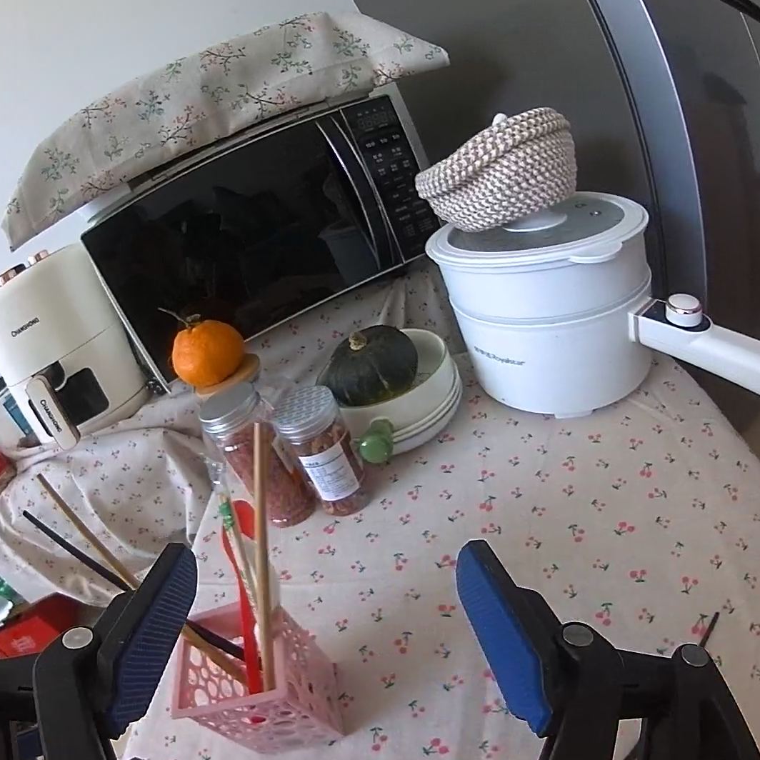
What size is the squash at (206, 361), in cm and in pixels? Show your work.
True span: about 7.3 cm
Edge pixels: (205, 386), (210, 320)
Apparent span = sqrt((210 - 205)^2 + (386 - 320)^2) = 66 px
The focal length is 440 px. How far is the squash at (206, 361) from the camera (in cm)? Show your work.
Distance from the camera = focal length * true span / apparent span = 440 * 7.3 / 66 = 48.7 cm
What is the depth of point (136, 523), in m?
0.654
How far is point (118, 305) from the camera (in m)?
0.501
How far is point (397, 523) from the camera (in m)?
0.396
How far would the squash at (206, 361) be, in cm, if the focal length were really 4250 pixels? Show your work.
Distance from the camera = focal length * true span / apparent span = 4250 * 7.3 / 66 = 470.1 cm
